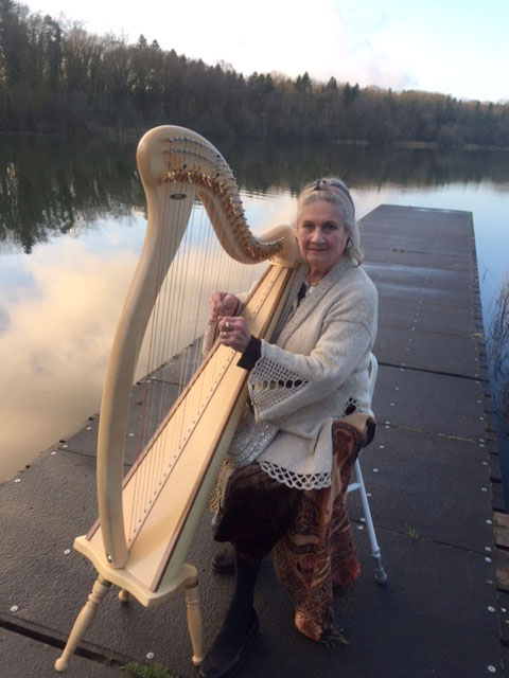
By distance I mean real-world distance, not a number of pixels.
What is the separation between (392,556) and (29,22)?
95.7 ft

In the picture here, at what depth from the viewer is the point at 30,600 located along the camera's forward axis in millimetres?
1778

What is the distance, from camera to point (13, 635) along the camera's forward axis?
5.45ft

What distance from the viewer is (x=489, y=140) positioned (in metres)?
50.0

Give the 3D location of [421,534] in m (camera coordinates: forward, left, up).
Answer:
(2.22, -0.69, -0.81)

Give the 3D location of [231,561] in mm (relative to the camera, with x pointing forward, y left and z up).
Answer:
(1950, 83, -815)

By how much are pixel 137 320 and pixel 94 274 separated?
5.90 metres

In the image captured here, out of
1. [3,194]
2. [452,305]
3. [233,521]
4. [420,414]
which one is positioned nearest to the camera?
[233,521]

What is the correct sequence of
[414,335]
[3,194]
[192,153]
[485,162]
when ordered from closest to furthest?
1. [192,153]
2. [414,335]
3. [3,194]
4. [485,162]

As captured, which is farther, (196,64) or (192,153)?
(196,64)

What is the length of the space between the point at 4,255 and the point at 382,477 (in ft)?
20.4

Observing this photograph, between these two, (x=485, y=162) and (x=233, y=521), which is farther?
(x=485, y=162)

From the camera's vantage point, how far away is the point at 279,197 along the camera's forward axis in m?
12.9

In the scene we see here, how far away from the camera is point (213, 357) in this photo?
2008 mm

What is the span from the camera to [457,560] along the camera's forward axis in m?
2.08

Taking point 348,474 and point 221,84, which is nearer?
point 348,474

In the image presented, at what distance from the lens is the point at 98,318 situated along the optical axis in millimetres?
5367

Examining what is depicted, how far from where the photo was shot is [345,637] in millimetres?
1733

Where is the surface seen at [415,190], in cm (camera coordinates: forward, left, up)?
(1811, -544, 505)

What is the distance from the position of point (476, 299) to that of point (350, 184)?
12.2 m

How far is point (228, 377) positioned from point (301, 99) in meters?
40.6

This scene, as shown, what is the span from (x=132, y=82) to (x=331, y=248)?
28530 mm

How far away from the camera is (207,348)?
1.96 meters
